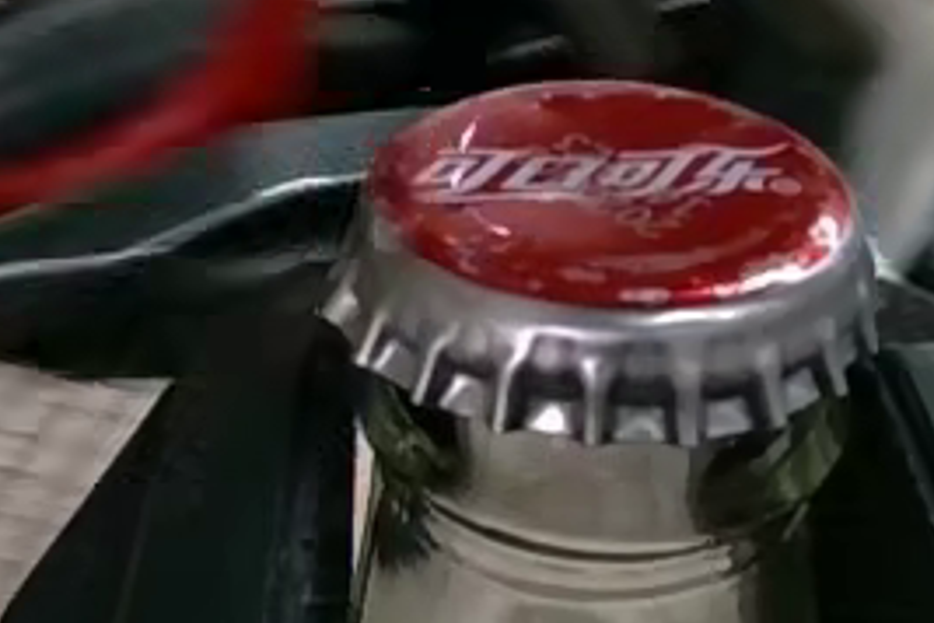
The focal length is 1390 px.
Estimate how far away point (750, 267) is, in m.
0.07
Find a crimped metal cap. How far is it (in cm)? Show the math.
Pixel: (582, 257)
Edges: (354, 239), (873, 287)
Apparent span = √((873 − 354)² + (287 − 239)²) = 521 px
Real span ≈ 2.9 cm
Distance = focal length × real span ÷ apparent span = 1390 × 2.9 ÷ 521 = 7.7 cm
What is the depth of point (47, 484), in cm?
29.3
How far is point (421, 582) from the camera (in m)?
0.08
